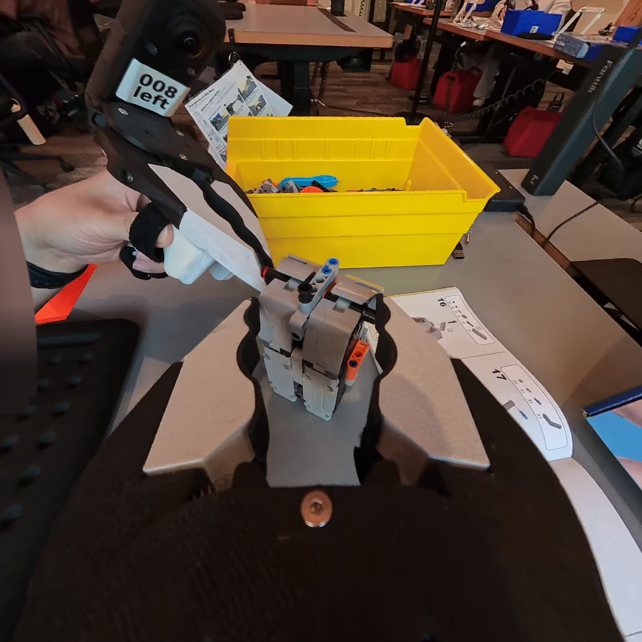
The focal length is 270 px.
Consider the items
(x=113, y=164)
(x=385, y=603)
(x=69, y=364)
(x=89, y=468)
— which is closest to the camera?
(x=385, y=603)

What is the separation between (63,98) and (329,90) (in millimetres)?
2794

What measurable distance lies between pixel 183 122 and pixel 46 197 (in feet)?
9.62

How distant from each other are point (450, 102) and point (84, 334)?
394.6 centimetres

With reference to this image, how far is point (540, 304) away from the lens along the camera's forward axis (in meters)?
0.31

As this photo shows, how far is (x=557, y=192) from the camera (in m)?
0.47

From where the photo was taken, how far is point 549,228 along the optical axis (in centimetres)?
40.3

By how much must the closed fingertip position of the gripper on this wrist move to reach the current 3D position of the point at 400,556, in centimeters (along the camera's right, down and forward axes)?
(1.5, 5.2, -10.9)

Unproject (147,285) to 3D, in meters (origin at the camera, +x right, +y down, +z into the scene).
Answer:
(-0.197, -0.040, 0.306)

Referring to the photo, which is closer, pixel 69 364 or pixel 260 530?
pixel 260 530

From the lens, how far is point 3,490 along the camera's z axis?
0.545 ft

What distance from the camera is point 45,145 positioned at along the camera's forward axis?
217.0 centimetres

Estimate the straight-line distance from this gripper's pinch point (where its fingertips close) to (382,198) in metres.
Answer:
0.15

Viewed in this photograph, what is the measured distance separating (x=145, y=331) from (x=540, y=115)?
10.692ft

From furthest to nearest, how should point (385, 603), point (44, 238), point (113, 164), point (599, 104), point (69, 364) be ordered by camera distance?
point (599, 104), point (69, 364), point (44, 238), point (113, 164), point (385, 603)

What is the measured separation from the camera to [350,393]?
235 mm

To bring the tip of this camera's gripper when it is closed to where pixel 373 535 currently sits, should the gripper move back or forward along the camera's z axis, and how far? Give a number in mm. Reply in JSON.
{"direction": "back", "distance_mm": 107}

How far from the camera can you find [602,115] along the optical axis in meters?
0.37

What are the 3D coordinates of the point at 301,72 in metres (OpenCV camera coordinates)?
(-0.089, -1.114, 1.207)

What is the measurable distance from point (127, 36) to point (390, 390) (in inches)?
9.30

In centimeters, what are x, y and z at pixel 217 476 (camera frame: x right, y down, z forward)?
(-2.5, 3.8, 6.5)

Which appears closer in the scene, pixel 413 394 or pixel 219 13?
pixel 413 394

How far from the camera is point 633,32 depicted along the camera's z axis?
129.9 centimetres

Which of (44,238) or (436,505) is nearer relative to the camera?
(436,505)

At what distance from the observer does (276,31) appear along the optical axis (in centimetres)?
106.3

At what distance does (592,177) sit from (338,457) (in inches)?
122.63

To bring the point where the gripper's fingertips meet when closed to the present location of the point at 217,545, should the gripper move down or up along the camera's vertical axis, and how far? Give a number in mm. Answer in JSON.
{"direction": "down", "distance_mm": 51}
